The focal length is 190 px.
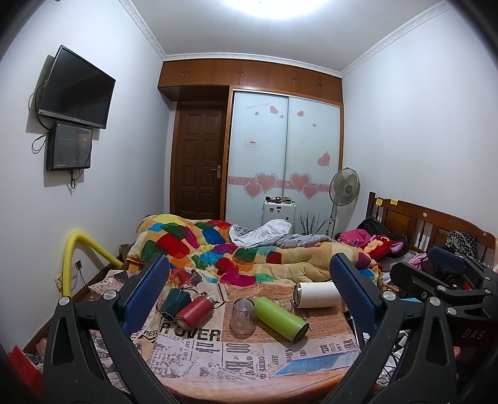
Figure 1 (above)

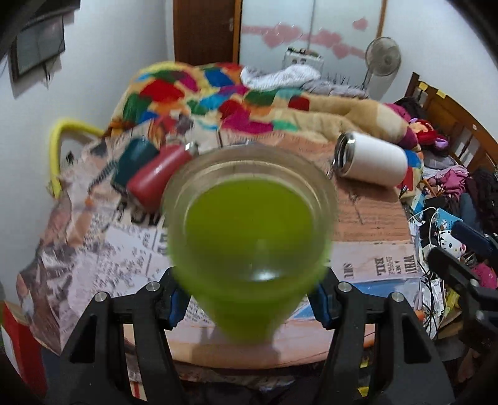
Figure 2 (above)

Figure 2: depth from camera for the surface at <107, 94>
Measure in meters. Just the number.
1.07
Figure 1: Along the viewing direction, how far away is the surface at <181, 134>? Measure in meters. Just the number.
2.81
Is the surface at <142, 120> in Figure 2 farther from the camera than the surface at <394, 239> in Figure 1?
no
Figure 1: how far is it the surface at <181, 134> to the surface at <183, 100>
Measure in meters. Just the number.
0.58
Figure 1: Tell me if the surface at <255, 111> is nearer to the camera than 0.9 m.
no
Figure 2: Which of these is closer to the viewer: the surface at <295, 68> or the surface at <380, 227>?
surface at <380, 227>
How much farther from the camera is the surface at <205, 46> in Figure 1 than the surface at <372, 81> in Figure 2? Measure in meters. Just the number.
0.27
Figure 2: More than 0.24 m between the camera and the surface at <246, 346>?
no
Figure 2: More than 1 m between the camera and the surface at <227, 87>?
no
